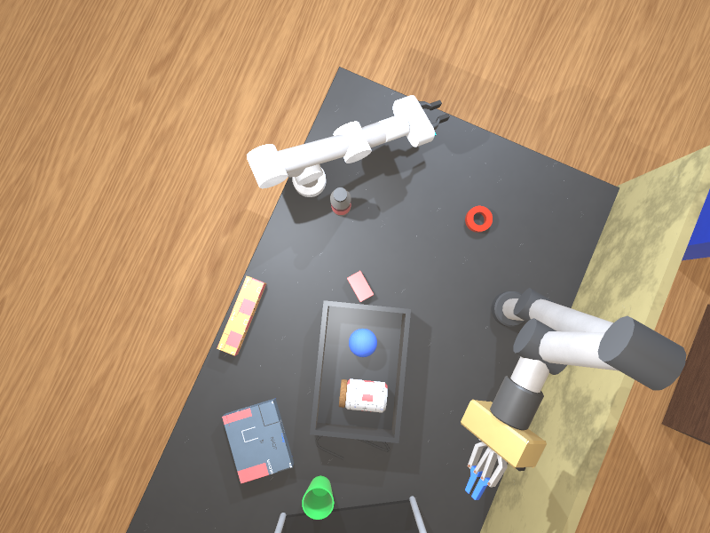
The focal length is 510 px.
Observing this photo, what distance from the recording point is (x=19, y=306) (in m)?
1.931

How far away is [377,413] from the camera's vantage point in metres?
1.213

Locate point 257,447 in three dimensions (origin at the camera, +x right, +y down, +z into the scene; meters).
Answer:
(-0.223, 0.415, 1.172)

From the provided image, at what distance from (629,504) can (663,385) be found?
163.5 centimetres

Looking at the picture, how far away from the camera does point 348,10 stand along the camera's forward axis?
6.659 ft

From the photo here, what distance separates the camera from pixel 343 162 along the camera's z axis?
1.260 meters

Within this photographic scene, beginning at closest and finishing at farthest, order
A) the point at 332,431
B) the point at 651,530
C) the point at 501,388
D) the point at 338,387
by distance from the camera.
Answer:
the point at 501,388 < the point at 332,431 < the point at 338,387 < the point at 651,530

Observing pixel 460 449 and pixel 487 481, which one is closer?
pixel 487 481

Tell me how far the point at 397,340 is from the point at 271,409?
0.336 meters

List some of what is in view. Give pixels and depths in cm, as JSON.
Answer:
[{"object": "ball", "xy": [362, 342], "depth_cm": 115.9}, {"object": "box", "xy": [257, 441], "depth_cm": 117.3}]

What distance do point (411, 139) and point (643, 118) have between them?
54.32 inches

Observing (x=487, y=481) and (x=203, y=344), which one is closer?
(x=487, y=481)

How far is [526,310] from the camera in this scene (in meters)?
1.019

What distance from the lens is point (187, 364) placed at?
6.306 feet

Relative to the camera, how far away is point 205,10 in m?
2.023

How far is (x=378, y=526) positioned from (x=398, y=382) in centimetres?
34.3

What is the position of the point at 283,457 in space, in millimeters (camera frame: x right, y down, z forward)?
(-164, 439, 1171)

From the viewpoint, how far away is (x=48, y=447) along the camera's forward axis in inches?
74.59
